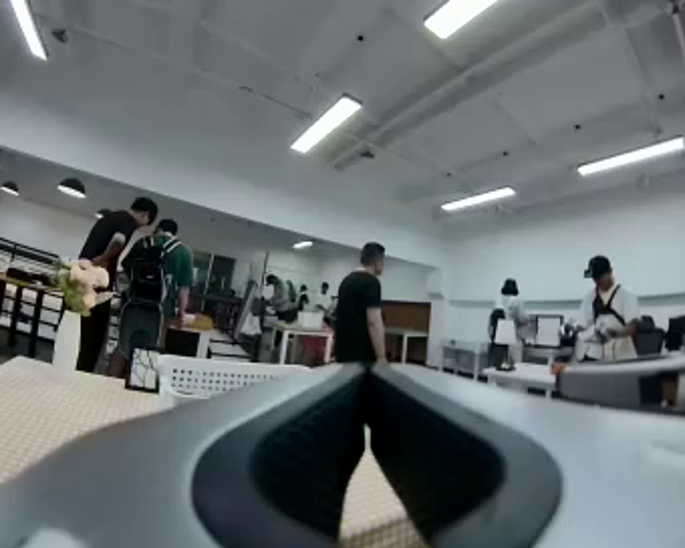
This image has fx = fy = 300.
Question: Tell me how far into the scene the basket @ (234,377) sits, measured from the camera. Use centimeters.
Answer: 69 centimeters.

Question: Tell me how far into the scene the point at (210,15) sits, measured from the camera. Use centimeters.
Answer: 219 centimeters.

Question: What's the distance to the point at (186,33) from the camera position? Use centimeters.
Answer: 242 centimeters.

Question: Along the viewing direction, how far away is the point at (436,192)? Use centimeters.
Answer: 499 centimeters.

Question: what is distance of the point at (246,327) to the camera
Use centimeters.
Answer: 353 centimeters.

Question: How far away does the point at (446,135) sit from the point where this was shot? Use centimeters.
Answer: 351 centimeters.

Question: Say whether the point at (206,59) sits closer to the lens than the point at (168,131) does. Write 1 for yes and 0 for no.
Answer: 1

